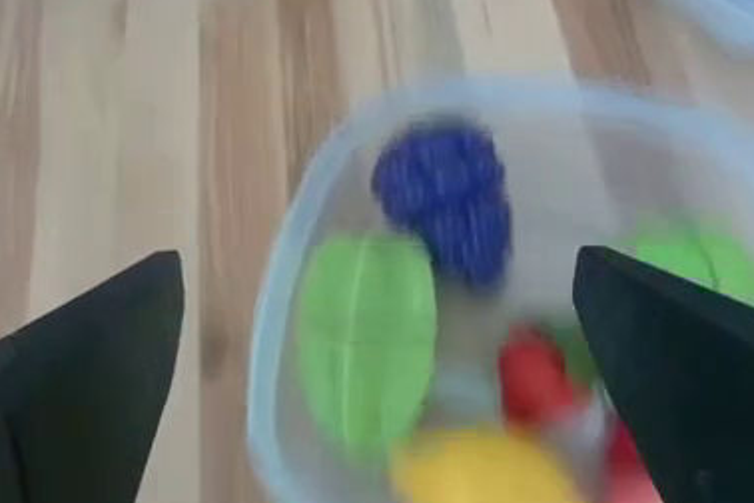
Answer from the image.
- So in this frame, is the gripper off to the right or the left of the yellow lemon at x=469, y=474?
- Left.
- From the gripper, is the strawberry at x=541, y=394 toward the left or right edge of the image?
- Right.
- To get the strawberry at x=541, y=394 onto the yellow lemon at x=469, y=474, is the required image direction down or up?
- Down.
